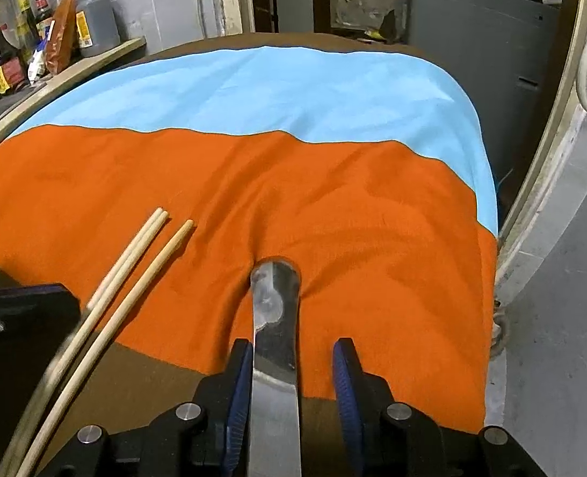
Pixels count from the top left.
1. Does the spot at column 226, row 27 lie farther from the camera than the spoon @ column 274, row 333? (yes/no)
yes
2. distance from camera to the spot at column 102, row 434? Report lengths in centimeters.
6.0 centimeters
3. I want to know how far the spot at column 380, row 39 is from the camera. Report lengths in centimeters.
140.2 centimeters
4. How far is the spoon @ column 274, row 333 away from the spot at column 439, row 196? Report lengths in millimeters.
120 millimeters
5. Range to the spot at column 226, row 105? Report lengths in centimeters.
24.4 centimeters
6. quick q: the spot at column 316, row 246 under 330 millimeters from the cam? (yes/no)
yes
